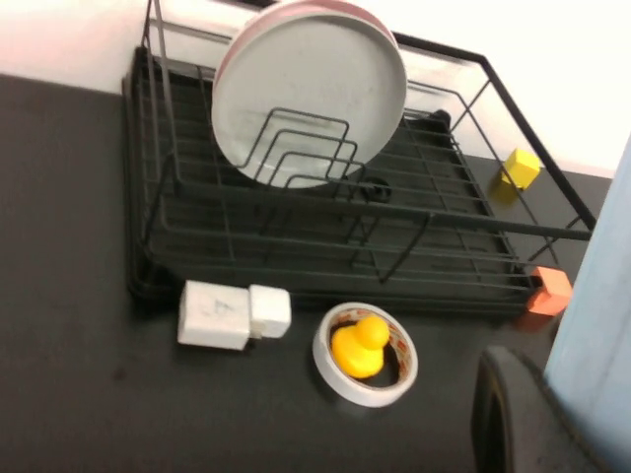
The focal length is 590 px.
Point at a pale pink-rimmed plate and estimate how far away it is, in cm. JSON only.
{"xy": [311, 94], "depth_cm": 60.0}
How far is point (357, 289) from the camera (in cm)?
57.3
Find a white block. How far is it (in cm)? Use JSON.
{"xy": [233, 314], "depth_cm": 49.2}
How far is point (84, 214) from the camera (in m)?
0.55
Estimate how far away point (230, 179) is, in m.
0.63
